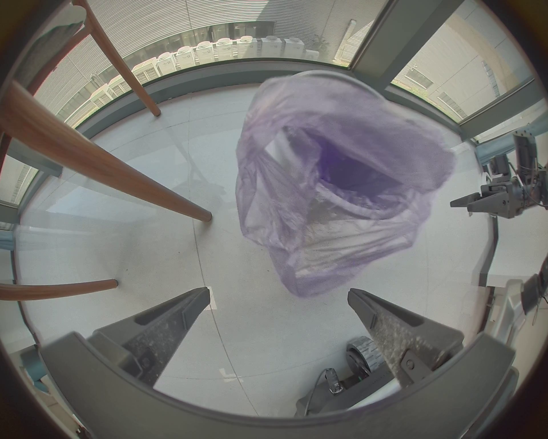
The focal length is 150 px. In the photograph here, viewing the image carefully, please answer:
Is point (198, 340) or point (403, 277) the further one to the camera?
point (403, 277)

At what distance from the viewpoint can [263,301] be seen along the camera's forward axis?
0.344 metres

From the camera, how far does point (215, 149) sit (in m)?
0.369

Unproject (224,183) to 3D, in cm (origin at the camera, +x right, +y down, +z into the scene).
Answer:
(-12.6, -9.4, 36.3)

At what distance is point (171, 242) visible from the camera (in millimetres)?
332

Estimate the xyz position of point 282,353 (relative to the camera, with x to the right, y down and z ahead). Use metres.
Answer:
(0.024, 0.375, 0.331)

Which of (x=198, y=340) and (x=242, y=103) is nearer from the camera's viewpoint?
(x=198, y=340)

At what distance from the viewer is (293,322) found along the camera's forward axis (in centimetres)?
34.6

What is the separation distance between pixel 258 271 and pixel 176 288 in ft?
0.734

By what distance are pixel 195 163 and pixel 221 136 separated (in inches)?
4.22

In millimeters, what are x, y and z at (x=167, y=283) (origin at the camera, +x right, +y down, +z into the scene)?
(-279, 166, 319)

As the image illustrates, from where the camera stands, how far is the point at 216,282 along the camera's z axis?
33.7cm

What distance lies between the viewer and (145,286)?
309 mm

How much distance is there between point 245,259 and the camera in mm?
351

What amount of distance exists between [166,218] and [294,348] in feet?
1.635

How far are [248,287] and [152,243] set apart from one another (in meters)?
0.281

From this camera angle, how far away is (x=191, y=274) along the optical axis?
33.1cm

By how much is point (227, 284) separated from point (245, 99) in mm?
556

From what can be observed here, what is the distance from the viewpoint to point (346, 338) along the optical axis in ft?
1.163

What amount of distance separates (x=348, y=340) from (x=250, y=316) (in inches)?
12.76
